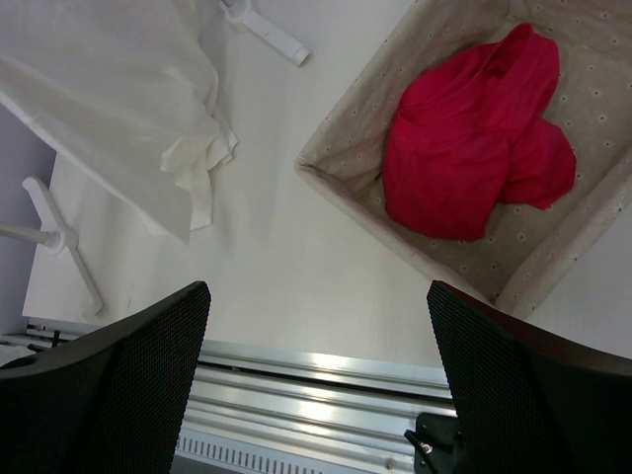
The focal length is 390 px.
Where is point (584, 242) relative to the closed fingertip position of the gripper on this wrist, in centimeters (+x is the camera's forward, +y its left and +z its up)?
(13.7, -19.9, 1.8)

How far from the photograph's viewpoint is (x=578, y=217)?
0.328m

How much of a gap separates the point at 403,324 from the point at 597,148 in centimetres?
30.7

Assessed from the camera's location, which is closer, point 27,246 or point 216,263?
point 216,263

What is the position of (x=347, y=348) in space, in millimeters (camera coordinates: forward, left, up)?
(513, -36, -142)

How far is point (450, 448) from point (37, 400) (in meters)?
0.473

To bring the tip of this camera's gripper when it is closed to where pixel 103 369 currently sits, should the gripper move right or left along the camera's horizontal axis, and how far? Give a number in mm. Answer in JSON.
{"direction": "left", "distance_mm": 43}

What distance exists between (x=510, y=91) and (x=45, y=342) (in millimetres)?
883

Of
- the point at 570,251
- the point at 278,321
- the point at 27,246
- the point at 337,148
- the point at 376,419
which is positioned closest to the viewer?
the point at 570,251

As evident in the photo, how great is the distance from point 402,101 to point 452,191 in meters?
0.119

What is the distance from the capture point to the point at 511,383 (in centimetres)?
8.6

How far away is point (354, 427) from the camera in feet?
1.605

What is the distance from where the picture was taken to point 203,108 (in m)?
0.606

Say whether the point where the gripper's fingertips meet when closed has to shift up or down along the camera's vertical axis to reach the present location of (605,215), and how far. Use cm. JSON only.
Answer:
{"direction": "up", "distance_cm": 3.8}

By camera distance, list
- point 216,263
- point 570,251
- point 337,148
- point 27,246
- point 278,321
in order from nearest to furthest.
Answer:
point 570,251
point 337,148
point 278,321
point 216,263
point 27,246

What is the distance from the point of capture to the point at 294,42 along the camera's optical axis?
61.8cm

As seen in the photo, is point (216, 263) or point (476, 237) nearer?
point (476, 237)

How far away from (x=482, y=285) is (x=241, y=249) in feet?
1.136

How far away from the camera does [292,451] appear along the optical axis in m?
0.511

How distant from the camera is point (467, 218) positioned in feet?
1.451

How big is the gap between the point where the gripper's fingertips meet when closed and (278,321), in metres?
0.422

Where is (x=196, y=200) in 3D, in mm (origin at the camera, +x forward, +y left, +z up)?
(619, 199, 65)

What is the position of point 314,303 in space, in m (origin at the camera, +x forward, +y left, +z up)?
(0.542, 0.008, -0.087)

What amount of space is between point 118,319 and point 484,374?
0.698m

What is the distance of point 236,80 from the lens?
0.673 meters

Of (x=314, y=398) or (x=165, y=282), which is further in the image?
(x=165, y=282)

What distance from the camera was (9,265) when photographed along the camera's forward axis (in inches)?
30.63
